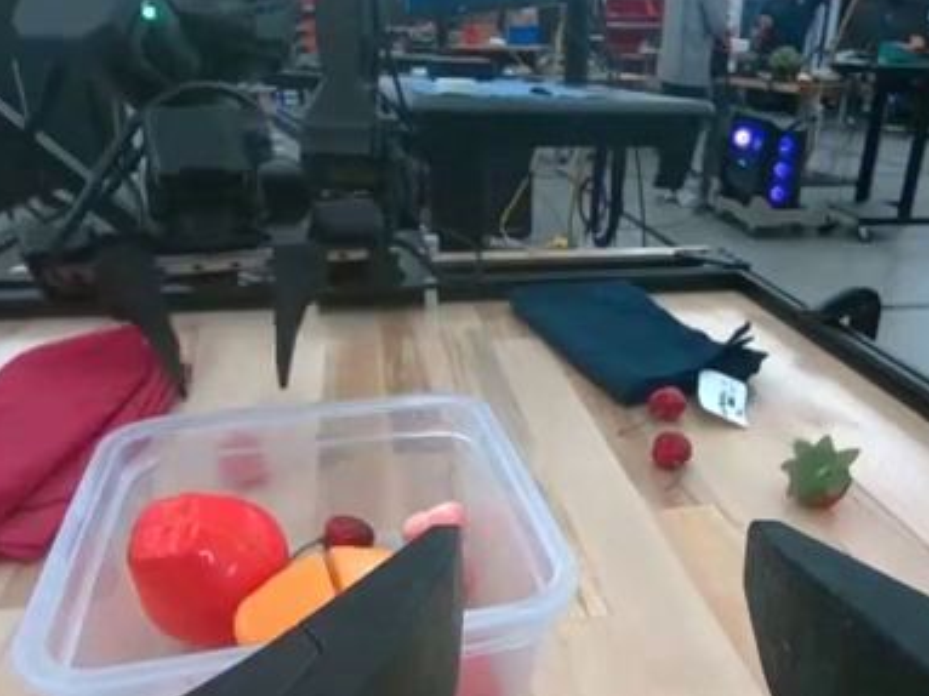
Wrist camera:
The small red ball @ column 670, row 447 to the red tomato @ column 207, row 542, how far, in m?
0.264

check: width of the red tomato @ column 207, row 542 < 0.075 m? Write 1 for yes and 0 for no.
1

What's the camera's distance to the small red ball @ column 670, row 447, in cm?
46.1

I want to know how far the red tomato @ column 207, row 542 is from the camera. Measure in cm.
29.6

